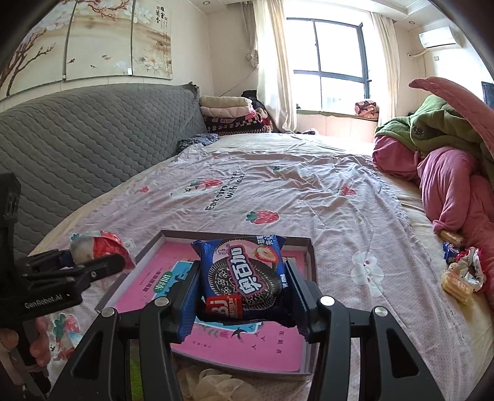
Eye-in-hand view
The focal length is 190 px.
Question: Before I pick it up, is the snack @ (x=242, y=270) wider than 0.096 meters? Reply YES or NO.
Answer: NO

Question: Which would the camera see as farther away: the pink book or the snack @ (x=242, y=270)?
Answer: the pink book

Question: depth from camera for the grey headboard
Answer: ~0.704 meters

